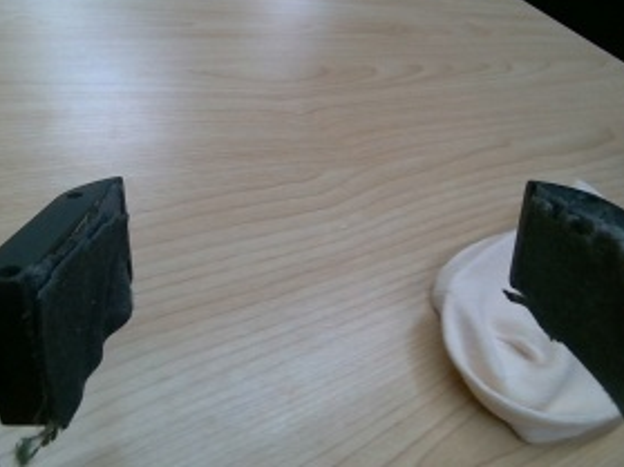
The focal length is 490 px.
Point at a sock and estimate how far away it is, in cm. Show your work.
Pixel: (493, 334)
Opposite edges: (459, 254), (566, 437)
Apparent size = √((566 - 459)² + (437 - 254)²) = 212 px
Real size ≈ 7.9 cm
Distance from the camera = focal length × real size / apparent size = 490 × 7.9 / 212 = 18.3 cm
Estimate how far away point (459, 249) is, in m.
0.230
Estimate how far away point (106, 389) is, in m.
0.141
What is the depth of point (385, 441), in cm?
15.2
